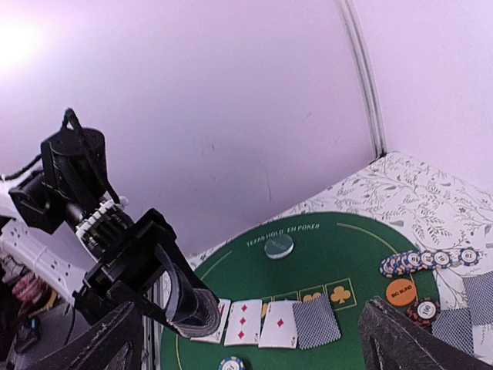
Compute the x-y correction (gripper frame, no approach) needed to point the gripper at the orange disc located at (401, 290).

right 23.2 cm, down 19.9 cm

